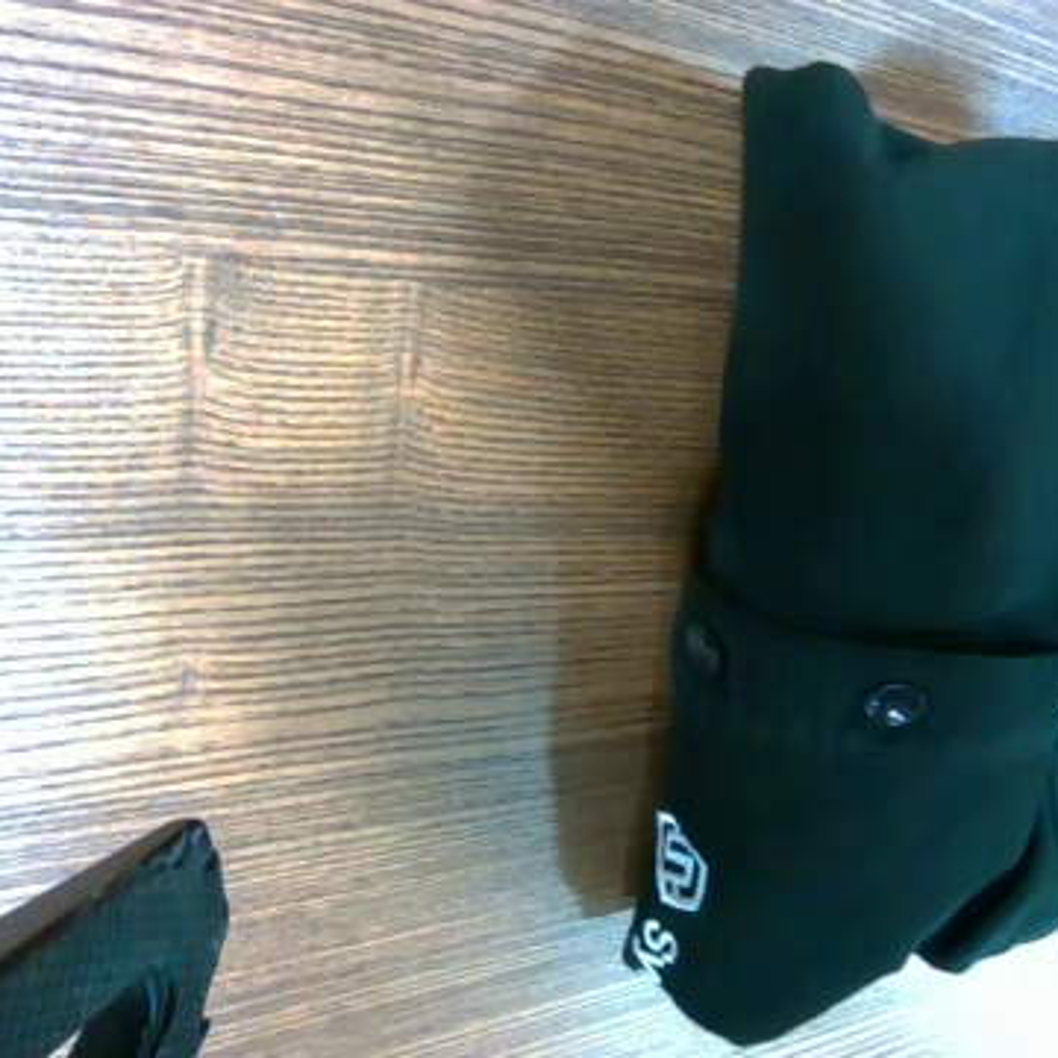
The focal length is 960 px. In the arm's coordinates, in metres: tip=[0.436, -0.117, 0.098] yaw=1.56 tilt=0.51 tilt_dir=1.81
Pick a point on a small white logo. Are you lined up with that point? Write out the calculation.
Small white logo: pixel (677, 865)
Going straight down, the gripper lands at: (380, 539)
Offset right in the image ≈ 0.054 m
Offset up in the image ≈ -0.078 m
Image right, in the arm's axes = (cos(yaw), sin(yaw)) = (cos(1.56), sin(1.56)) = (0.011, 1.000)
Image up, in the arm's axes = (-sin(yaw), cos(yaw)) = (-1.000, 0.011)
Move = offset right × image right + offset up × image up = 0.054 × (0.011, 1.000) + (-0.078) × (-1.000, 0.011) = (0.079, 0.053) m
New position = tip + move = (0.436, -0.117) + (0.079, 0.053) = (0.515, -0.064) m
Distance to move = √(0.079² + 0.053²) = 0.095 m
Lined up (within 0.02 m)? 0.095 ≥ 0.02, so no
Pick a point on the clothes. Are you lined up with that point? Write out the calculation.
Clothes: pixel (947, 504)
Going straight down, the gripper lands at: (380, 539)
Offset right in the image ≈ 0.087 m
Offset up in the image ≈ 0.012 m
Image right, in the arm's axes = (cos(yaw), sin(yaw)) = (cos(1.56), sin(1.56)) = (0.011, 1.000)
Image up, in the arm's axes = (-sin(yaw), cos(yaw)) = (-1.000, 0.011)
Move = offset right × image right + offset up × image up = 0.087 × (0.011, 1.000) + 0.012 × (-1.000, 0.011) = (-0.011, 0.087) m
New position = tip + move = (0.436, -0.117) + (-0.011, 0.087) = (0.425, -0.030) m
Distance to move = √((-0.011)² + 0.087²) = 0.088 m
Lined up (within 0.02 m)? 0.088 ≥ 0.02, so no
